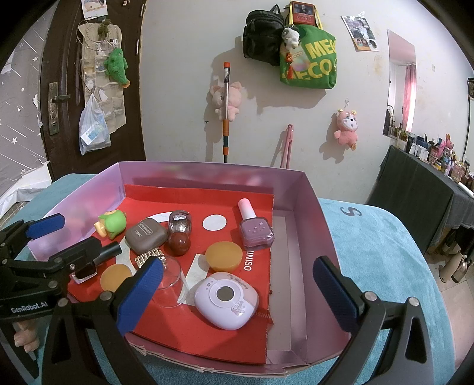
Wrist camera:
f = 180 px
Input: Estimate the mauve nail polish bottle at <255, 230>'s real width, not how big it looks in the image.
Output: 33 millimetres
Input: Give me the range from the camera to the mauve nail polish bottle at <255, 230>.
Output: 201 millimetres
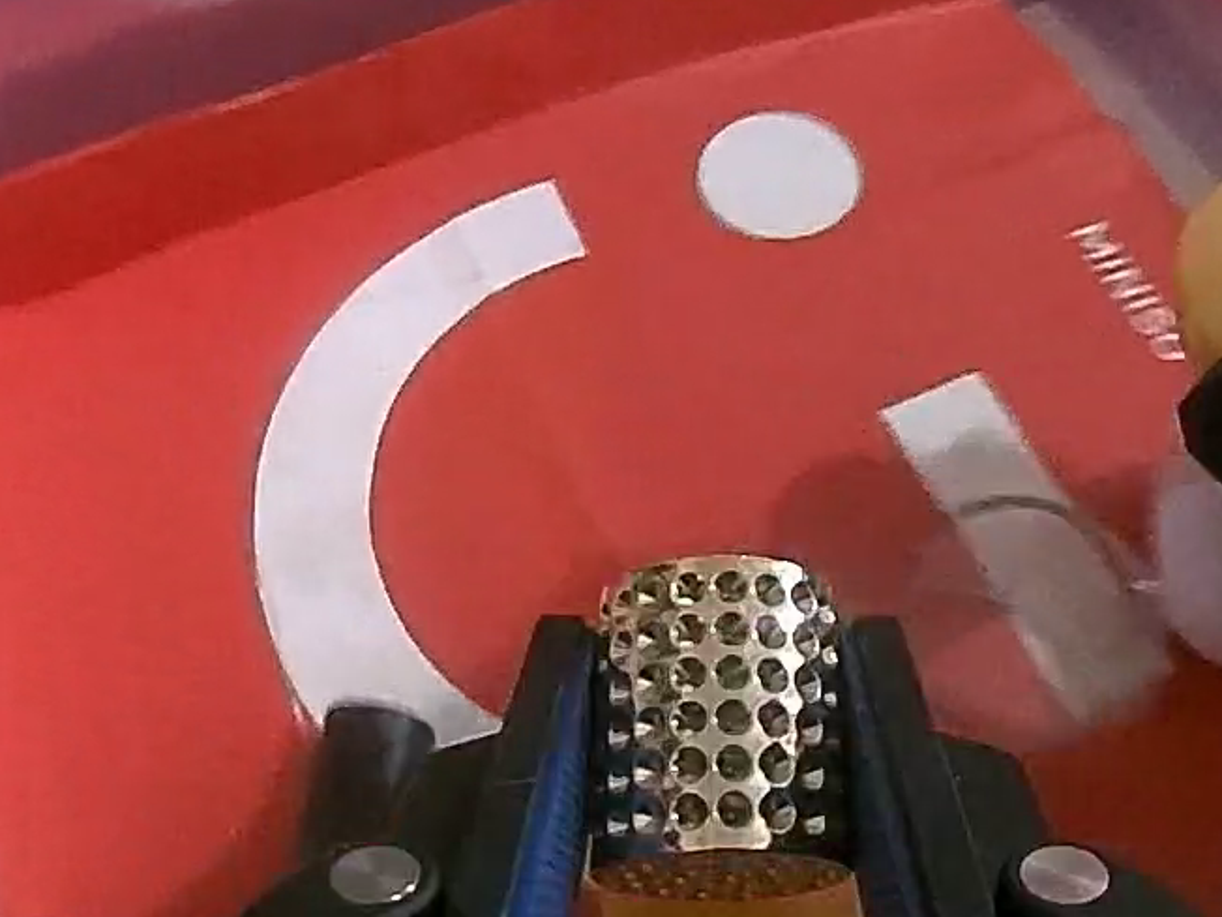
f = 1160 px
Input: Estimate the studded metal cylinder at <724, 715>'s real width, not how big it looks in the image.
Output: 23 millimetres
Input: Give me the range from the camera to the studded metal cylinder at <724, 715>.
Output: 104 millimetres
